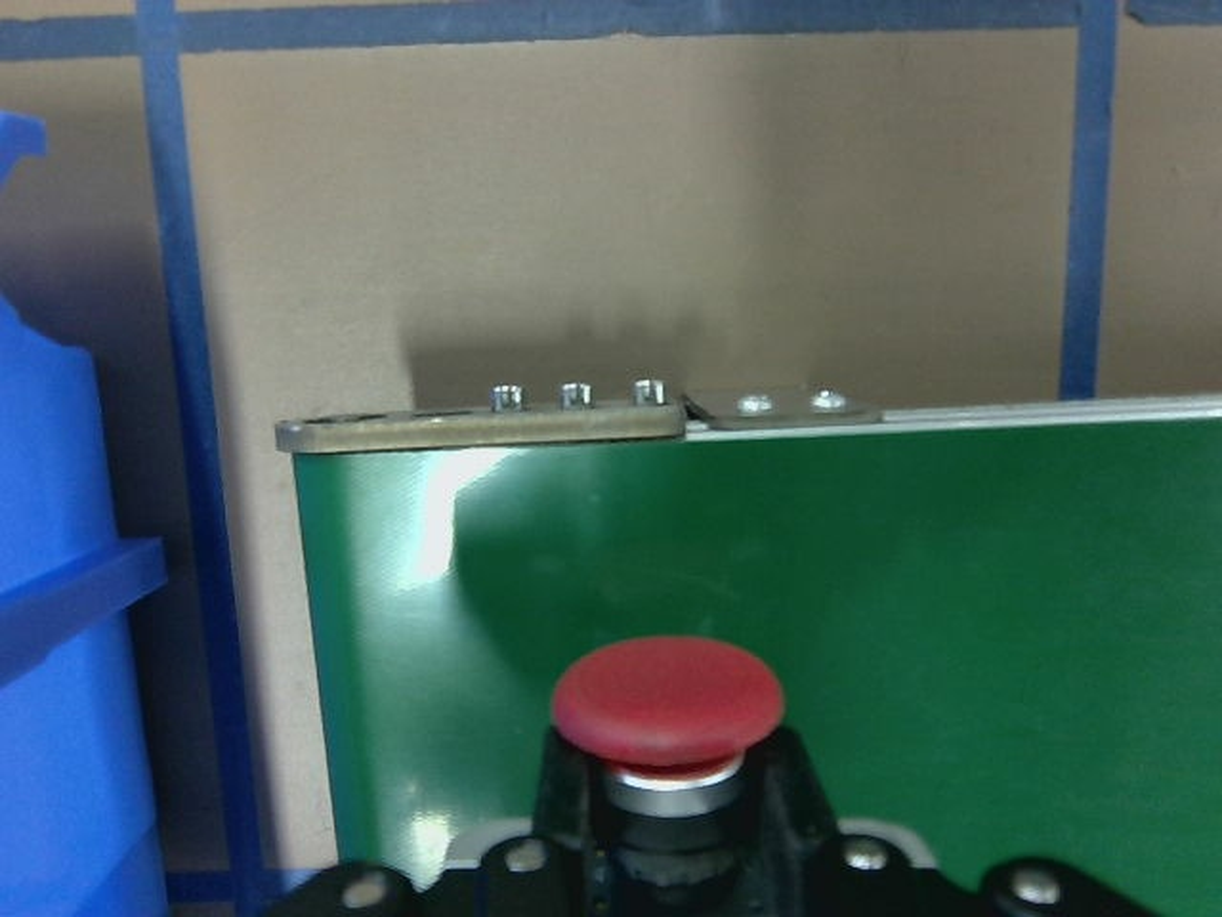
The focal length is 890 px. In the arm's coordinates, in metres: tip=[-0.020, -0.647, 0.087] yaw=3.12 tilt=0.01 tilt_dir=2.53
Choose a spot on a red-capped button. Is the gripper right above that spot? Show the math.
Red-capped button: pixel (652, 702)
Spot straight below the gripper: (684, 779)
Error right in the picture: about -0.006 m
Error up in the picture: about 0.023 m
Picture right, in the arm's axes = (cos(yaw), sin(yaw)) = (cos(3.12), sin(3.12)) = (-1.000, 0.022)
Picture up, in the arm's axes = (-sin(yaw), cos(yaw)) = (-0.022, -1.000)
Move = error right * picture right + error up * picture up = -0.006 * (-1.000, 0.022) + 0.023 * (-0.022, -1.000) = (0.005, -0.023) m
Goal = tip + move = (-0.020, -0.647) + (0.005, -0.023) = (-0.015, -0.670) m
Length of the move = sqrt(0.005^2 + (-0.023)^2) = 0.024 m
Lined up (within 0.02 m)? 0.024 >= 0.02, so no
